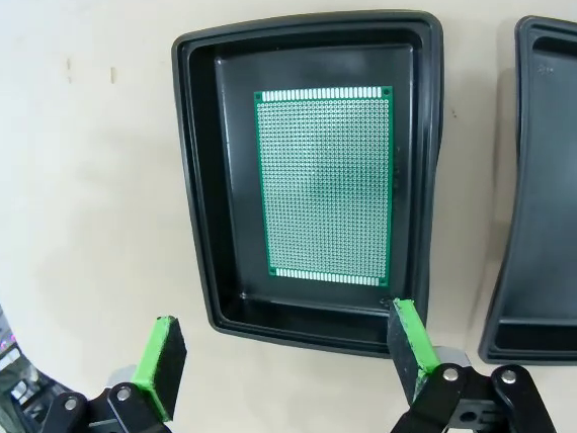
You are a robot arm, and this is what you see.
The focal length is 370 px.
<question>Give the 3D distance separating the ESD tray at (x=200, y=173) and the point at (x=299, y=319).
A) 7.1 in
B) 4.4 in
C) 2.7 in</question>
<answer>B)</answer>
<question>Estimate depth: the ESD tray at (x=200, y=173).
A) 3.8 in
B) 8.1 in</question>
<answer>B)</answer>
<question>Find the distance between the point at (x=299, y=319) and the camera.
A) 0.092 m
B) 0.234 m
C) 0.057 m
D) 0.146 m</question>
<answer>B)</answer>
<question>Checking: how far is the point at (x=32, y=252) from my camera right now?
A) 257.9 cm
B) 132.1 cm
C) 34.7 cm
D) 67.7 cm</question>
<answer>C)</answer>
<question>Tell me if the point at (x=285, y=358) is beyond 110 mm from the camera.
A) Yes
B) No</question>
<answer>A)</answer>
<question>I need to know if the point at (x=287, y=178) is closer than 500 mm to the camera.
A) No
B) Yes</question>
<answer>B)</answer>
